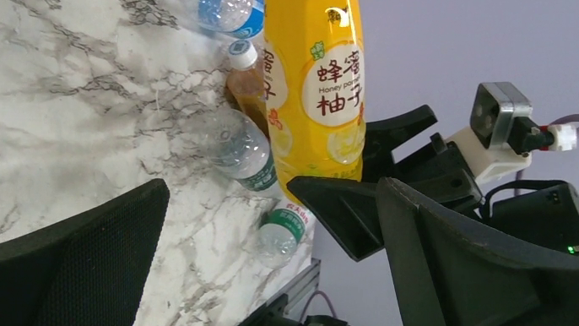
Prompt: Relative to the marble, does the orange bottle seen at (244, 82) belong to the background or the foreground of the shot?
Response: The background

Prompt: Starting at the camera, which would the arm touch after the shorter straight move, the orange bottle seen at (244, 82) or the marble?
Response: The marble

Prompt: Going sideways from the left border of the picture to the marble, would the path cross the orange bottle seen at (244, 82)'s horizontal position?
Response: No

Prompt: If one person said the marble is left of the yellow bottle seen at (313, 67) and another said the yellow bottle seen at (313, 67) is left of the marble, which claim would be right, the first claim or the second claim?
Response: The first claim

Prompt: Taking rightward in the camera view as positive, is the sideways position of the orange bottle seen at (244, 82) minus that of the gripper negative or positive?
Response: Negative

